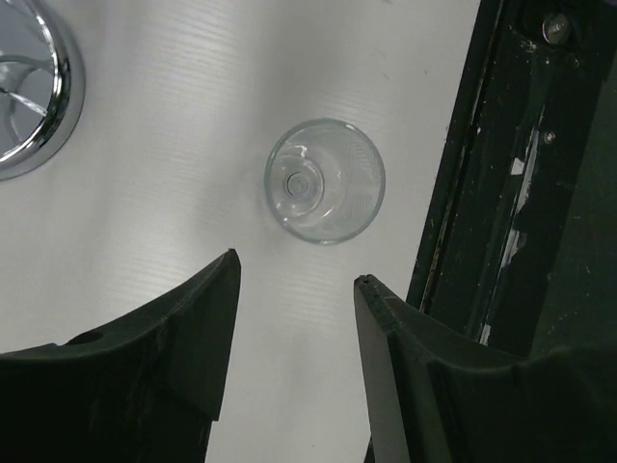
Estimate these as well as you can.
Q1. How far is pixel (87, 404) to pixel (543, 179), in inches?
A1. 16.4 inches

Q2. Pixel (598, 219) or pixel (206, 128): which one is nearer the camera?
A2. pixel (206, 128)

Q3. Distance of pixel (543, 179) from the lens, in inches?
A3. 14.4 inches

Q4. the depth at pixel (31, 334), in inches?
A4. 11.0 inches

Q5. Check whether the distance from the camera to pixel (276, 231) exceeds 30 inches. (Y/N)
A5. N

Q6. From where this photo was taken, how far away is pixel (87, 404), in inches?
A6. 1.9 inches

